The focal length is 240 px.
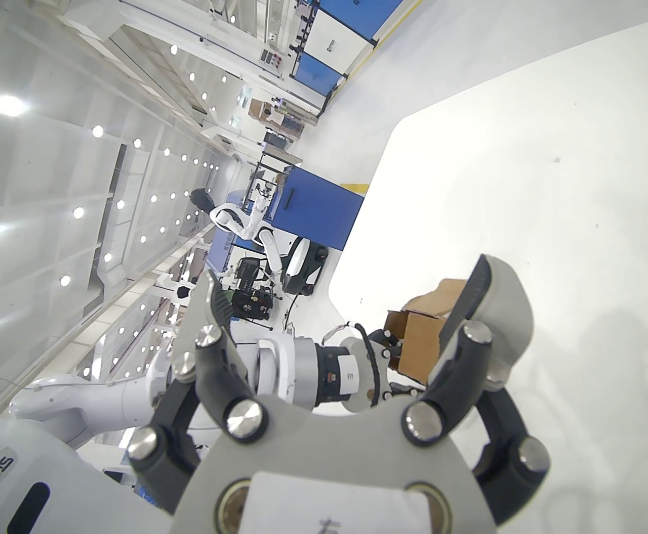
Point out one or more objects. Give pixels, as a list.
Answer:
- carton (420, 340)

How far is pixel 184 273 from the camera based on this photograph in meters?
6.033

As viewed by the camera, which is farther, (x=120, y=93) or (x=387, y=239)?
(x=120, y=93)

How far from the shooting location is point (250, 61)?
164.27 inches

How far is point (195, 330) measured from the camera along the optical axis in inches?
3.34

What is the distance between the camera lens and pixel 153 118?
5.123 m

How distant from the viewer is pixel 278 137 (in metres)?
5.959

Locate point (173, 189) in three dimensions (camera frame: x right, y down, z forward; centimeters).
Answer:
(-410.9, -175.4, 604.6)

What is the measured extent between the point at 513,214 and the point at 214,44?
17.964 feet

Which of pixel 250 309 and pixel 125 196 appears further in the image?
pixel 125 196

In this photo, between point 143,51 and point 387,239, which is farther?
point 143,51

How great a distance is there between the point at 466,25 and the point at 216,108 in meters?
6.024

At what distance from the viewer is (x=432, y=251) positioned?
45.1 cm

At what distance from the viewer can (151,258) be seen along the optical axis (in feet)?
20.016

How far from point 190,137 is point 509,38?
686.6 cm

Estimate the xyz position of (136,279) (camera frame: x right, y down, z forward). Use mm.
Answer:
(-4764, 508, 5638)

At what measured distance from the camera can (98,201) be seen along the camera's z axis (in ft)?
14.275

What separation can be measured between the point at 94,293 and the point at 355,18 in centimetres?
694.4
